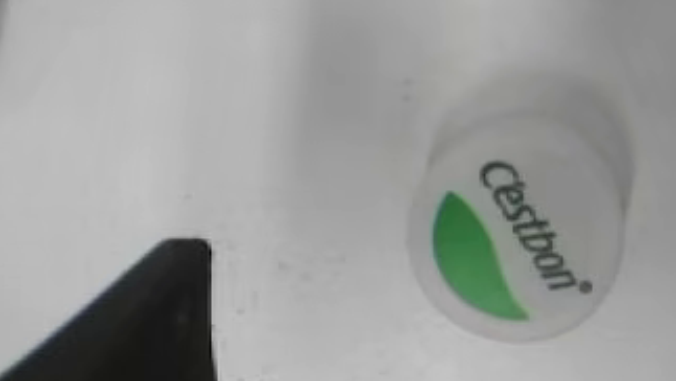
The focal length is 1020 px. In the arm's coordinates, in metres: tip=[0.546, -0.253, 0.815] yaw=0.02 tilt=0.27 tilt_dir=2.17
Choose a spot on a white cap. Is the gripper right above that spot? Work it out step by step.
White cap: at (517, 208)
Going straight down, the gripper lands at: (496, 249)
Gap right in the picture ≈ 0.003 m
Gap up in the picture ≈ 0.006 m
Picture right, in the arm's axes = (cos(yaw), sin(yaw)) = (cos(0.02), sin(0.02)) = (1.000, 0.020)
Picture up, in the arm's axes = (-sin(yaw), cos(yaw)) = (-0.020, 1.000)
Move = gap right × picture right + gap up × picture up = 0.003 × (1.000, 0.020) + 0.006 × (-0.020, 1.000) = (0.003, 0.006) m
New position = tip + move = (0.546, -0.253) + (0.003, 0.006) = (0.549, -0.247) m
Distance to move = √(0.003² + 0.006²) = 0.007 m
Lined up (within 0.02 m)? 0.007 < 0.02, so yes
